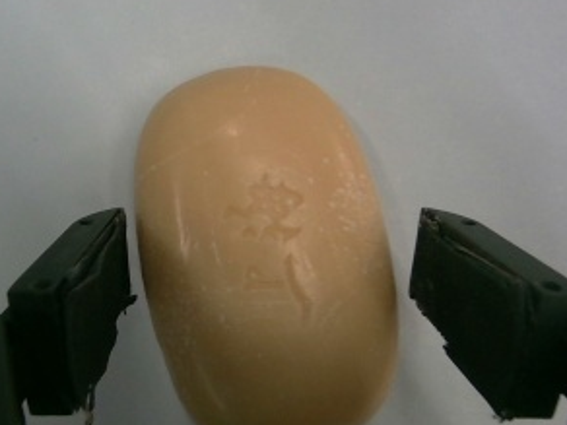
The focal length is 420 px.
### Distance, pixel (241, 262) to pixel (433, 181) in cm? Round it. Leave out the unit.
7

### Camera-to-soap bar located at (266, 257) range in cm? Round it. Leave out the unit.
9

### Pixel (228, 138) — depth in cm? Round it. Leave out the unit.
9

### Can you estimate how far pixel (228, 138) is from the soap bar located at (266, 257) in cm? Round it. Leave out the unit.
3

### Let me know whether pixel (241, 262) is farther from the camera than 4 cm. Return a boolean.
true

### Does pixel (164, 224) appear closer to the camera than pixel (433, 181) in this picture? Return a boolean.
true

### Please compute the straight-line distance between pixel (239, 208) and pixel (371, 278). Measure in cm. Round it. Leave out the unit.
3

